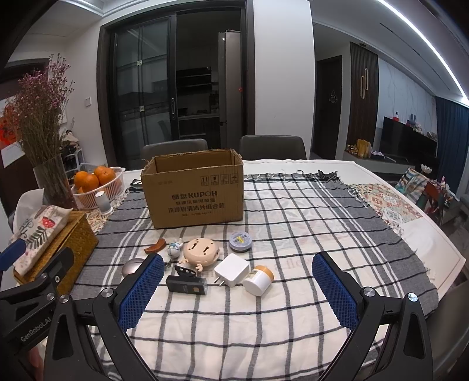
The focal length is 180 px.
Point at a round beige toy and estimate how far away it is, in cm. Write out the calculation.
Position in the image: (201, 251)
Endpoints: (183, 246), (216, 260)
Size in pixels = √((216 − 183)² + (260 − 246)²) = 36 px
Actual size ≈ 6.9 cm
Depth = focal length × actual size ÷ size in pixels = 180 × 6.9 ÷ 36 = 34.5 cm
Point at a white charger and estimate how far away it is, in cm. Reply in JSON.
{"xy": [232, 270], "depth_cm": 30.4}
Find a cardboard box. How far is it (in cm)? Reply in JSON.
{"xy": [191, 188], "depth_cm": 38.3}
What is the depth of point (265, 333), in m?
0.217
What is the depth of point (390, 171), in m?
2.307
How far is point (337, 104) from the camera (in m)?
2.512
